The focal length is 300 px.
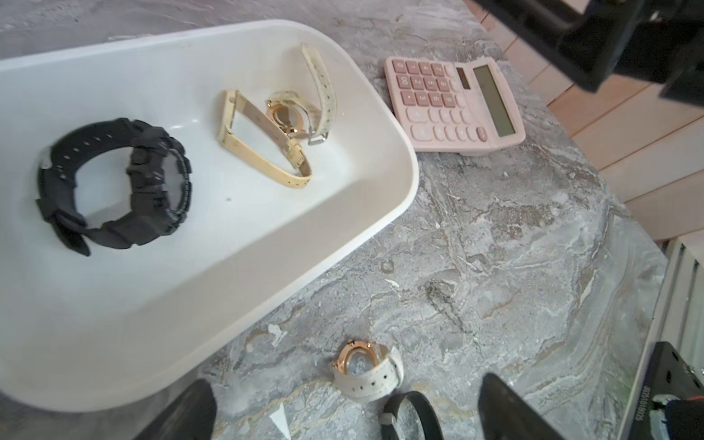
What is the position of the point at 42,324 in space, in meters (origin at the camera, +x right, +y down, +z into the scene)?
(-0.156, 0.049, 0.150)

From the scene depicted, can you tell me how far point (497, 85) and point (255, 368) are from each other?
14.73 inches

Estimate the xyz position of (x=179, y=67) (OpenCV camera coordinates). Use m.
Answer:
(-0.110, -0.091, 0.191)

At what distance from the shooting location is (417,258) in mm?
272

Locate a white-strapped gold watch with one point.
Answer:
(366, 369)

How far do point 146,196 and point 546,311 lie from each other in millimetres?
355

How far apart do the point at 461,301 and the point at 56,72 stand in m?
0.309

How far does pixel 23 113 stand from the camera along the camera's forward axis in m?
0.153

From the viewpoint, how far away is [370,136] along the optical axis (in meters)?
0.241

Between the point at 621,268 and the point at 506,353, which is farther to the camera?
the point at 621,268

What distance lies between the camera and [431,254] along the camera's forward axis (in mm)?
279

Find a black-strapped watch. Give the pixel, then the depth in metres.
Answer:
(413,428), 0.218 metres

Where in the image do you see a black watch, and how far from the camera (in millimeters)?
[117,184], 194 millimeters

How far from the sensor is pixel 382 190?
9.49 inches

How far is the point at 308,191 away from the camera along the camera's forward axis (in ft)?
0.813

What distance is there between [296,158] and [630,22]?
0.654 ft

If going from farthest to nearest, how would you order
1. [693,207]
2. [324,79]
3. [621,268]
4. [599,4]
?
[693,207] → [621,268] → [324,79] → [599,4]

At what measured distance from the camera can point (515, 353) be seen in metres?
0.276

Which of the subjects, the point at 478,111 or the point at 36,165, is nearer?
the point at 36,165

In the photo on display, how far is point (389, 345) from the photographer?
0.763 feet
